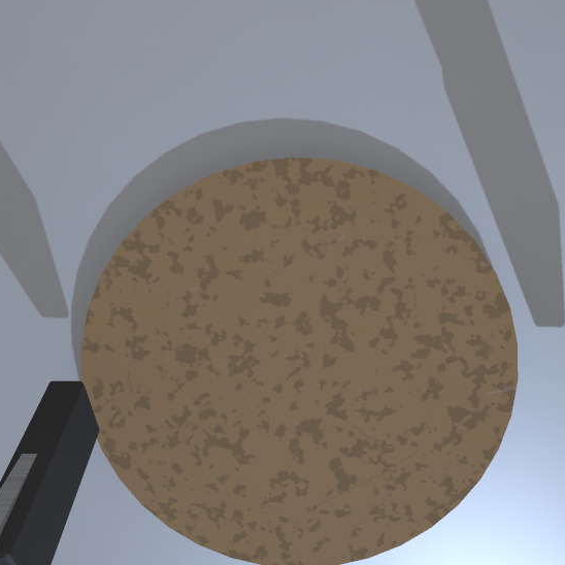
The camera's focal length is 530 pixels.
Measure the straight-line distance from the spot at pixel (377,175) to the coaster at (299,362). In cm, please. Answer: 4.4
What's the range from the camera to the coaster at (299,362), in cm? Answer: 12.0
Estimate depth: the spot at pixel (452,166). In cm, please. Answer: 11.3
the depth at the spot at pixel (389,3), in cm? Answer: 10.7
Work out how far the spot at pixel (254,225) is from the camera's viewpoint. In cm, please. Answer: 11.3
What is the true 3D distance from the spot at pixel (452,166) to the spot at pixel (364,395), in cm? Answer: 5.4
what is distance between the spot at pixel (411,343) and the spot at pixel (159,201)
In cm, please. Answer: 6.4
